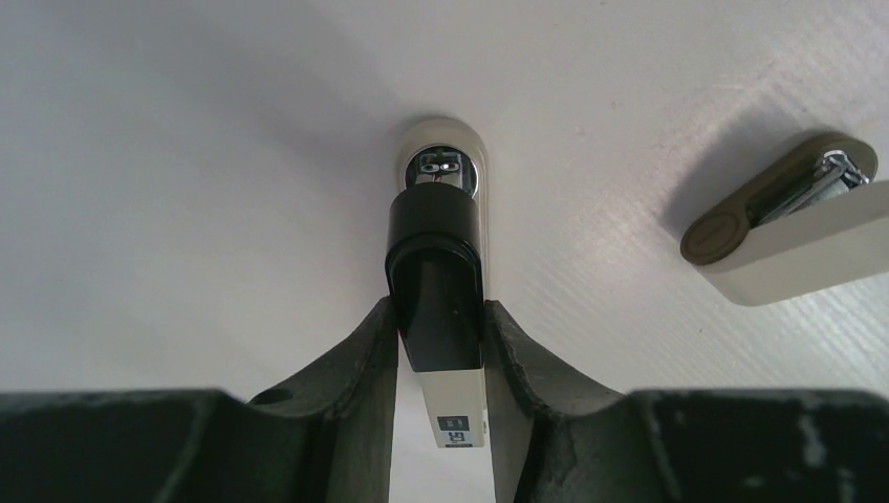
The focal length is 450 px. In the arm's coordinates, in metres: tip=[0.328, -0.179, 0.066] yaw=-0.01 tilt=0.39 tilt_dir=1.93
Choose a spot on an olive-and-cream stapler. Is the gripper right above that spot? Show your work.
Olive-and-cream stapler: pixel (782, 215)
Spot straight below the gripper: (441, 307)
Gap right in the image ≈ 0.113 m
Gap up in the image ≈ 0.025 m
Image right, in the arm's axes = (cos(yaw), sin(yaw)) = (cos(-0.01), sin(-0.01)) = (1.000, -0.010)
Image up, in the arm's axes = (-sin(yaw), cos(yaw)) = (0.010, 1.000)
Move = gap right × image right + gap up × image up = 0.113 × (1.000, -0.010) + 0.025 × (0.010, 1.000) = (0.113, 0.024) m
New position = tip + move = (0.328, -0.179) + (0.113, 0.024) = (0.441, -0.155) m
Distance to move = √(0.113² + 0.024²) = 0.116 m
Lined up (within 0.02 m)? 0.116 ≥ 0.02, so no
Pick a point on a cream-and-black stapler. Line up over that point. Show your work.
Cream-and-black stapler: pixel (438, 261)
Spot straight below the gripper: (441, 307)
Gap right in the image ≈ 0.002 m
Gap up in the image ≈ 0.028 m
Image right, in the arm's axes = (cos(yaw), sin(yaw)) = (cos(-0.01), sin(-0.01)) = (1.000, -0.010)
Image up, in the arm's axes = (-sin(yaw), cos(yaw)) = (0.010, 1.000)
Move = gap right × image right + gap up × image up = 0.002 × (1.000, -0.010) + 0.028 × (0.010, 1.000) = (0.002, 0.028) m
New position = tip + move = (0.328, -0.179) + (0.002, 0.028) = (0.330, -0.151) m
Distance to move = √(0.002² + 0.028²) = 0.028 m
Already lined up (within 0.02 m)? 0.028 ≥ 0.02, so no
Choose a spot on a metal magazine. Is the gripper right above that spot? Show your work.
Metal magazine: pixel (445, 167)
Spot straight below the gripper: (441, 307)
Gap right in the image ≈ -0.004 m
Gap up in the image ≈ 0.035 m
Image right, in the arm's axes = (cos(yaw), sin(yaw)) = (cos(-0.01), sin(-0.01)) = (1.000, -0.010)
Image up, in the arm's axes = (-sin(yaw), cos(yaw)) = (0.010, 1.000)
Move = gap right × image right + gap up × image up = -0.004 × (1.000, -0.010) + 0.035 × (0.010, 1.000) = (-0.004, 0.035) m
New position = tip + move = (0.328, -0.179) + (-0.004, 0.035) = (0.324, -0.144) m
Distance to move = √((-0.004)² + 0.035²) = 0.035 m
Lined up (within 0.02 m)? 0.035 ≥ 0.02, so no
